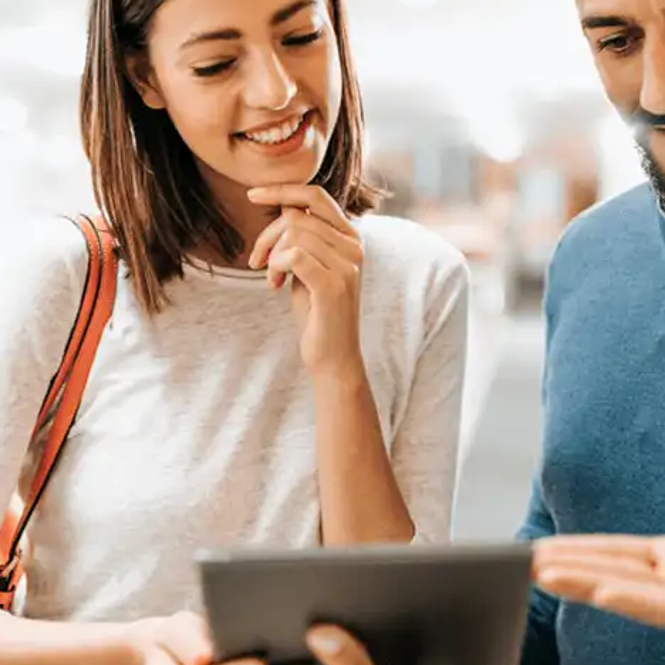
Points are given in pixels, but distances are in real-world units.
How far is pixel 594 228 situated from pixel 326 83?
35cm

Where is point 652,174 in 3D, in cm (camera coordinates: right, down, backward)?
(31, -15, -135)

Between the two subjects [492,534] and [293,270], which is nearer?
[293,270]

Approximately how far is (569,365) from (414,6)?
9743mm

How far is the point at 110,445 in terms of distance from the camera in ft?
4.30

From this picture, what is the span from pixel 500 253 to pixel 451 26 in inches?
667

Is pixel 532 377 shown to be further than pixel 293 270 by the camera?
Yes

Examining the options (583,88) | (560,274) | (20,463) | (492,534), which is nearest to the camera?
(20,463)

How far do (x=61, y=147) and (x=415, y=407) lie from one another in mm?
19790

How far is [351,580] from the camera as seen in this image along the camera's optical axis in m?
0.86

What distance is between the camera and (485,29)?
40.7ft

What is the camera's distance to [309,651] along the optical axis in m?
0.95

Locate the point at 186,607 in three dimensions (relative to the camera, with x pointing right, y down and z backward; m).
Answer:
(-0.14, 0.26, -1.29)

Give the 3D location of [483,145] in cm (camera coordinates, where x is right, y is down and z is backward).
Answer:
(346, -425, -3204)

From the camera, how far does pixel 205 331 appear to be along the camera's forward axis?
1.36 metres

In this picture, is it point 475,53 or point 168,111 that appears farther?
point 475,53

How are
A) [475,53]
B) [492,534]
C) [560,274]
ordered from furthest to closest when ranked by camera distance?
1. [475,53]
2. [492,534]
3. [560,274]

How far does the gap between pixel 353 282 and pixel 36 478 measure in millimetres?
353

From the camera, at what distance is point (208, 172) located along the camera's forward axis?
4.87 feet

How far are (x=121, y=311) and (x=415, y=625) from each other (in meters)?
0.54

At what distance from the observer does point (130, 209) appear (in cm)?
139

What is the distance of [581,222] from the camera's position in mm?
1566

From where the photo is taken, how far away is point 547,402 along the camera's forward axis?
1.49 meters
